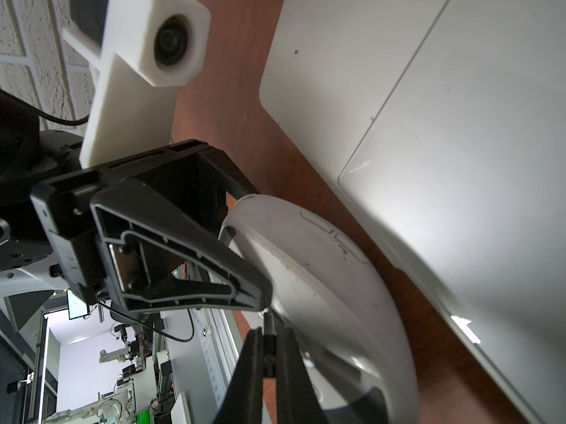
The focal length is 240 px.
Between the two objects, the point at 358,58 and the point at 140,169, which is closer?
the point at 358,58

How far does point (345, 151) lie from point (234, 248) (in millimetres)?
65

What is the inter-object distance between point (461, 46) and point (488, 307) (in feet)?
0.231

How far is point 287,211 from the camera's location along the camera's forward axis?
110 mm

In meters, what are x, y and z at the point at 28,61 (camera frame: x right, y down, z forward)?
(-0.411, -0.227, 0.356)

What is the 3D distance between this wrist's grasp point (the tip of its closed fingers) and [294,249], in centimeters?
3.7

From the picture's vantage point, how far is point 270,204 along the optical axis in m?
0.113

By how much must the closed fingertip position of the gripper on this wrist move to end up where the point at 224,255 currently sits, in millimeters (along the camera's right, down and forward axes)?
(-20, -32, 3)

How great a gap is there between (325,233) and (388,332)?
0.039 metres

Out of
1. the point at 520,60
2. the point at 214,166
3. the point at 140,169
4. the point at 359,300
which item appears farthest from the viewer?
the point at 214,166

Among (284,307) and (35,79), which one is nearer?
(284,307)

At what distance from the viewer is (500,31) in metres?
0.062

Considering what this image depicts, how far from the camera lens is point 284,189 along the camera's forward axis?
0.150 meters

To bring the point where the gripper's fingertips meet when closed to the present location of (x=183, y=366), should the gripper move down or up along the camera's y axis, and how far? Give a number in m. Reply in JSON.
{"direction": "down", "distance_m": 0.262}

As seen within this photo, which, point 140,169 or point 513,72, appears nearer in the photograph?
point 513,72

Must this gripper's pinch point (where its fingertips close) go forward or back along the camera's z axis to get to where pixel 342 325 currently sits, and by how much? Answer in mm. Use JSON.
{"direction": "back", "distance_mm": 17}

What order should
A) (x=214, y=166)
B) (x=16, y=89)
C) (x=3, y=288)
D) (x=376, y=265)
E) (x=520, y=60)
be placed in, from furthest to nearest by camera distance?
(x=16, y=89), (x=3, y=288), (x=214, y=166), (x=376, y=265), (x=520, y=60)

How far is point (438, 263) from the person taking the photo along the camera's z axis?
0.083 meters

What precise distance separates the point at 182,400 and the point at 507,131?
0.646 meters

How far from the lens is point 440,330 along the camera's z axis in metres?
0.089

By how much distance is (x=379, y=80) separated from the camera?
89 millimetres

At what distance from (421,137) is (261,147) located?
10.7cm

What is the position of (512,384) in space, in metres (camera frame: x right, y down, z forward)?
(0.065, 0.046, 0.072)

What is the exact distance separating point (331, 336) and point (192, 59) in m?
0.124

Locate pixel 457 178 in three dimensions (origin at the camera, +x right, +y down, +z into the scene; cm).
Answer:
(5.2, -0.9, 7.4)

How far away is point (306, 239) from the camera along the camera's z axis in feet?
0.308

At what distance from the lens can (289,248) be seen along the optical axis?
9.0 cm
